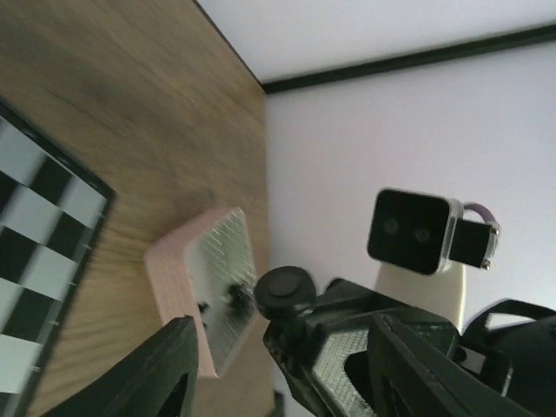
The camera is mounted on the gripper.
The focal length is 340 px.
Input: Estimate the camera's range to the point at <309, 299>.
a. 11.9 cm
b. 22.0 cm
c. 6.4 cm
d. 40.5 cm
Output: a
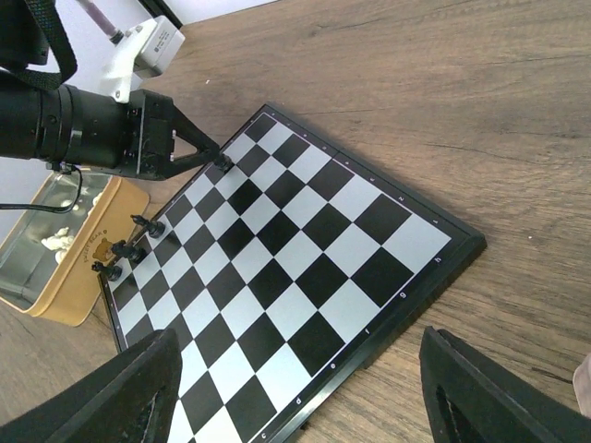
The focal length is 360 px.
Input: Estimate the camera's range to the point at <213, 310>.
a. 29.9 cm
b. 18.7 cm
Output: a
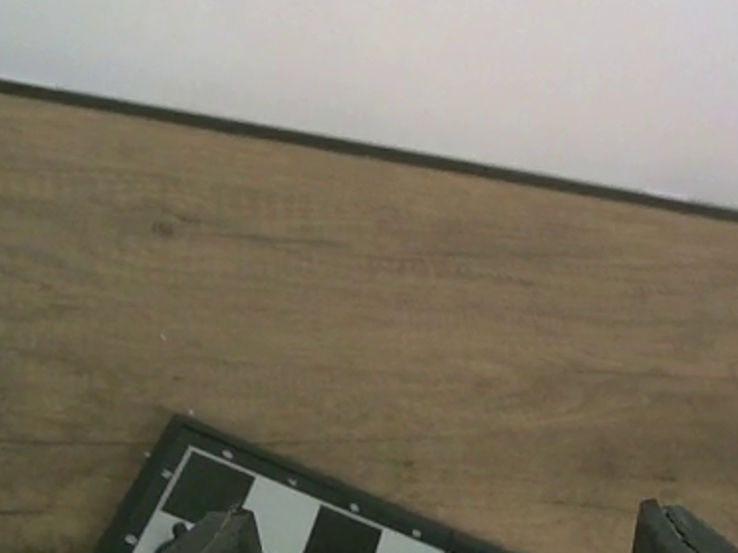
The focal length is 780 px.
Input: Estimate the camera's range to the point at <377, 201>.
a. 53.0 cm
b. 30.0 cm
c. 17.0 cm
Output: a
